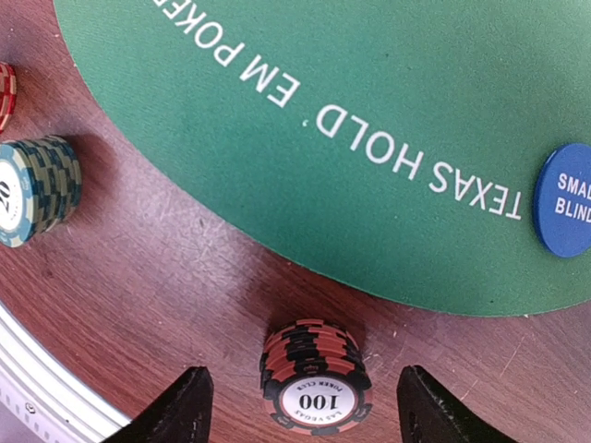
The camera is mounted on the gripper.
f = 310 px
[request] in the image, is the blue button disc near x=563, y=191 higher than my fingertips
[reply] Yes
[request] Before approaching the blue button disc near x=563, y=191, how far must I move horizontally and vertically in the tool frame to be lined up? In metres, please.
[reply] 0.104 metres right, 0.059 metres up
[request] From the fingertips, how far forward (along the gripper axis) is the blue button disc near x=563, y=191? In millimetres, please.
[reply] Roughly 29 millimetres
